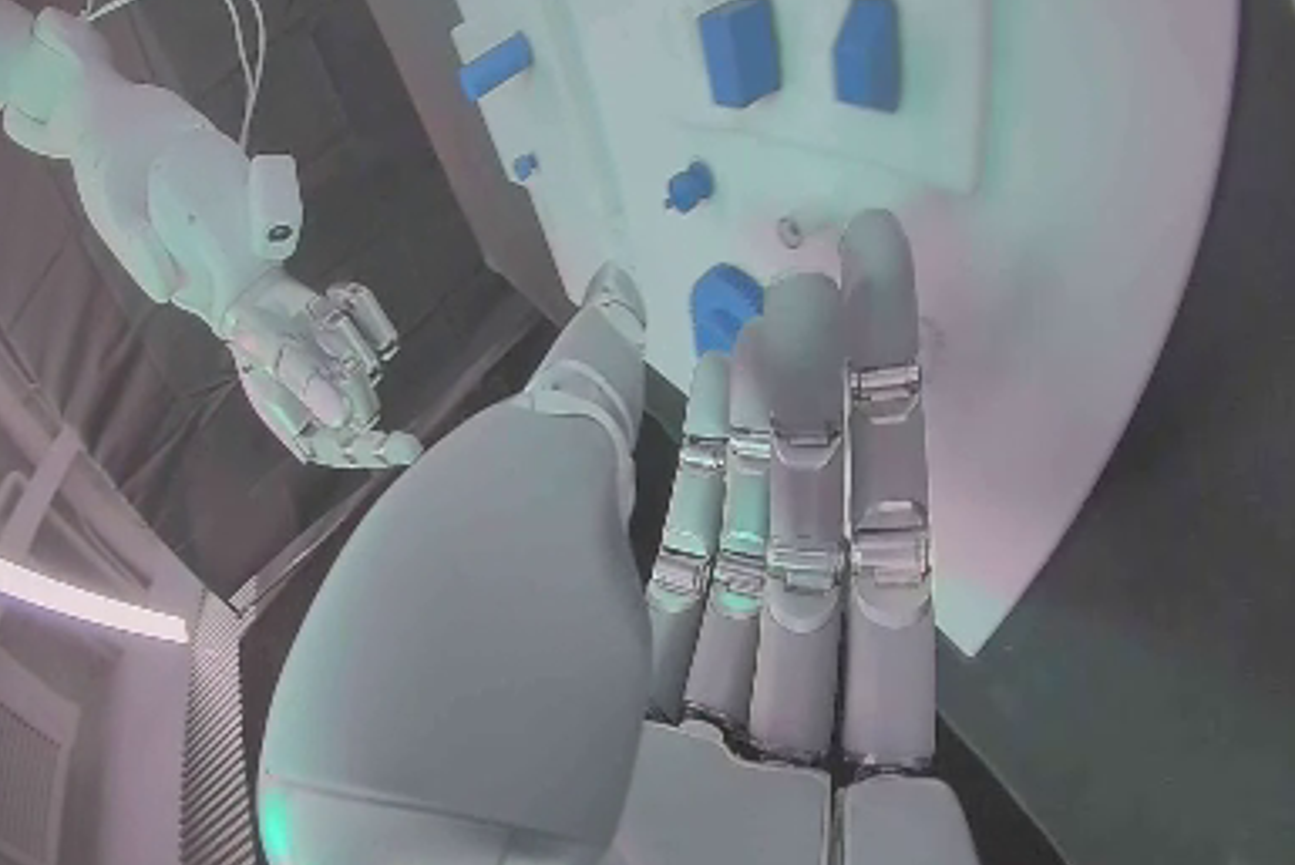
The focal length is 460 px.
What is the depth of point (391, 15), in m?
0.430
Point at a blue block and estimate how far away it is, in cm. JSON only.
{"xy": [734, 38], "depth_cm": 9.3}
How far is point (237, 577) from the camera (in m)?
1.114
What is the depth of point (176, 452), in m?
0.910
